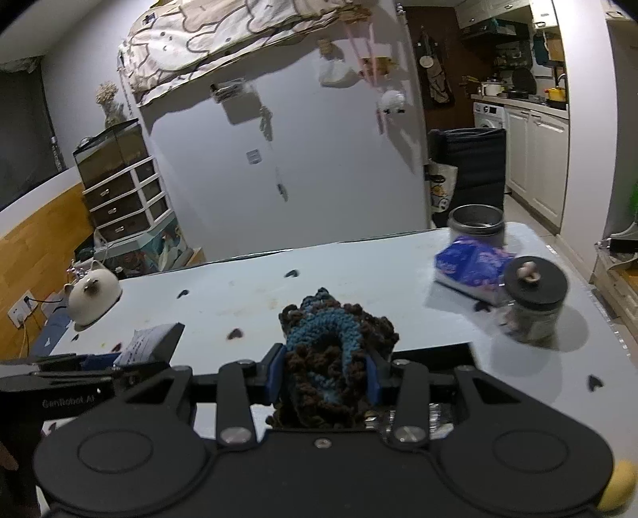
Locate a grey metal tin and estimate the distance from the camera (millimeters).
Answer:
[476, 224], 500 millimeters

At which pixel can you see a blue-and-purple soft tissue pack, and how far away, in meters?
[471, 271], 0.408 meters

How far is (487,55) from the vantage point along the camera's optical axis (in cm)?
216.4

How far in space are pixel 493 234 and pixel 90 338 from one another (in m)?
0.902

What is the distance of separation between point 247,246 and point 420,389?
1.355 metres

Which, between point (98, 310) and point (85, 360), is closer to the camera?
point (85, 360)

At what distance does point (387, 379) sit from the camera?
0.091m

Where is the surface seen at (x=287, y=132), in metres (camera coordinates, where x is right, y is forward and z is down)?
(-0.150, 1.065, -0.568)

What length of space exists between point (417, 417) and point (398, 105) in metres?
1.107

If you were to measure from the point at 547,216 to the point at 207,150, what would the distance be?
7.245ft

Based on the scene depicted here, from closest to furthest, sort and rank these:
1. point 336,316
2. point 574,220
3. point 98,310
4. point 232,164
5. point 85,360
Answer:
point 336,316, point 85,360, point 98,310, point 232,164, point 574,220

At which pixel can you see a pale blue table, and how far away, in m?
[359, 274], 0.538 m

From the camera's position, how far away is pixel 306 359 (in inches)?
5.02

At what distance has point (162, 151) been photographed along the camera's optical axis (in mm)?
1109

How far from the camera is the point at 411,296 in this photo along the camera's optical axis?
1.520 ft

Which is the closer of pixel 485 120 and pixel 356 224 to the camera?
pixel 356 224

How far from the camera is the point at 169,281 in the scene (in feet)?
2.232

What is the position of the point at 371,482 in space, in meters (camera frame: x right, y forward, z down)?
(0.008, 0.043, 0.036)

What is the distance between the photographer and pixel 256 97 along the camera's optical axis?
979 mm

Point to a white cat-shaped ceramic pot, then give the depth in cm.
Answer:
[92, 297], 58.6 cm

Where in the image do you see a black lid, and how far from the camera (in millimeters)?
(534,299), 294 millimeters

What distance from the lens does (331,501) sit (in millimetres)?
38
